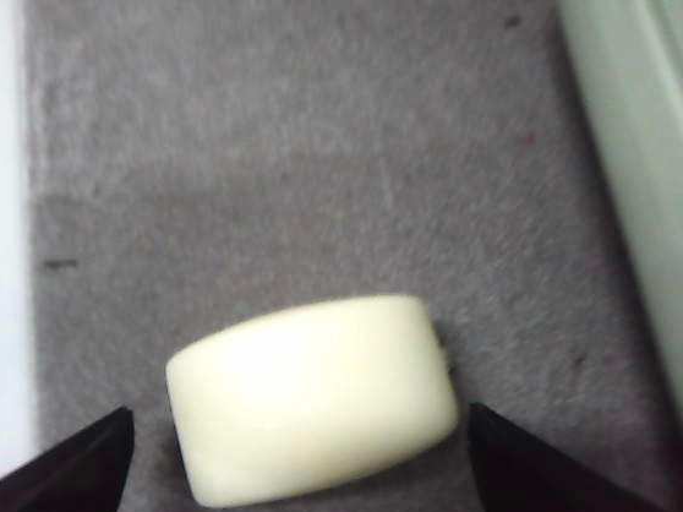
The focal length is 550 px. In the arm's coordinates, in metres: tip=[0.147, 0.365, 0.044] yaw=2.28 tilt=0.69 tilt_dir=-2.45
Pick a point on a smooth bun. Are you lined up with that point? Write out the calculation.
Smooth bun: pixel (310, 395)
Spot straight below the gripper: (305, 424)
Error right in the image ≈ 0.000 m
Error up in the image ≈ 0.004 m
Image right, in the arm's axes = (cos(yaw), sin(yaw)) = (cos(2.28), sin(2.28)) = (-0.651, 0.759)
Image up, in the arm's axes = (-sin(yaw), cos(yaw)) = (-0.759, -0.651)
Move = error right * image right + error up * image up = 0.000 * (-0.651, 0.759) + 0.004 * (-0.759, -0.651) = (-0.003, -0.003) m
New position = tip + move = (0.147, 0.365) + (-0.003, -0.003) = (0.144, 0.362) m
Distance to move = sqrt((-0.003)^2 + (-0.003)^2) = 0.004 m
Lined up (within 0.02 m)? 0.004 < 0.02, so yes
